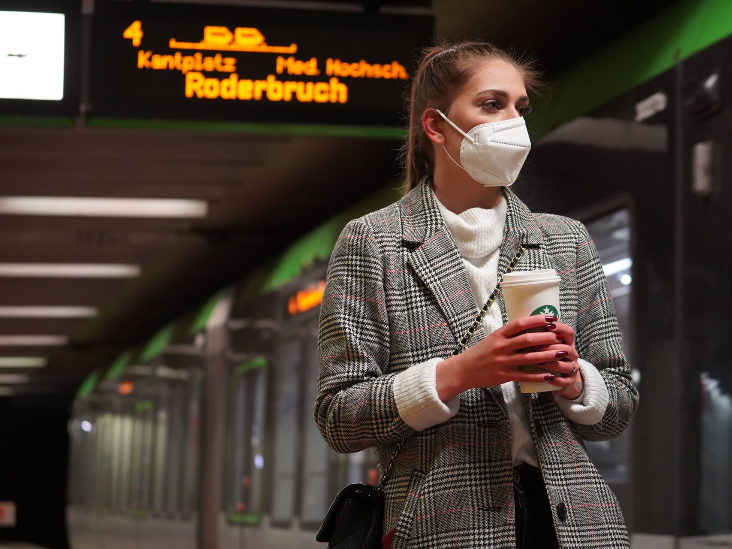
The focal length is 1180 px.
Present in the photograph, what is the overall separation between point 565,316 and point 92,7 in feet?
11.9

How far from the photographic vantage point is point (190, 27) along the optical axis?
5.02 meters

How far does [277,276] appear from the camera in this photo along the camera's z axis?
961 centimetres

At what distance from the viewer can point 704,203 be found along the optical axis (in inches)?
147

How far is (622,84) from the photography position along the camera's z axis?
4.39 metres

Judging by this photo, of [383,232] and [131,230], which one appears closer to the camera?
[383,232]

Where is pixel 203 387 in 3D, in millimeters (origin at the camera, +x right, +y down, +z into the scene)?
(-1568, 1083, 11343)

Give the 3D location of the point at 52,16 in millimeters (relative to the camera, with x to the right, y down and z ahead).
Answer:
(-1352, -1116, 5096)

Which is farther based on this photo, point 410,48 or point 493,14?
point 493,14

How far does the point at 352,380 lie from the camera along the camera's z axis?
1989 mm

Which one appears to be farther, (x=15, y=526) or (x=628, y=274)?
(x=15, y=526)

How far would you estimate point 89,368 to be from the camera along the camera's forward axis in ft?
85.0

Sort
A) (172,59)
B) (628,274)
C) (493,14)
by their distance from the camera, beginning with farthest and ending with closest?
(493,14), (172,59), (628,274)

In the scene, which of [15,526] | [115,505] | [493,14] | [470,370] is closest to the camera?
[470,370]

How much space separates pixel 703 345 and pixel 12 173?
6878mm

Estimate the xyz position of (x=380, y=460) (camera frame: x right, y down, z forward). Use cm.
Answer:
(3, 33, 208)

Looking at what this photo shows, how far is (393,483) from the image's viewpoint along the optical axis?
79.7 inches

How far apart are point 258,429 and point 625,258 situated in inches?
223

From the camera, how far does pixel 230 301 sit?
11193 mm

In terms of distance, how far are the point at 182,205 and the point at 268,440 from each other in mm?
2750

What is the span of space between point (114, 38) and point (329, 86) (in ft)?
3.08

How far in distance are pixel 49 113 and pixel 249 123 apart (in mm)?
849

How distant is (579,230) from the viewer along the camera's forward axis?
2190mm
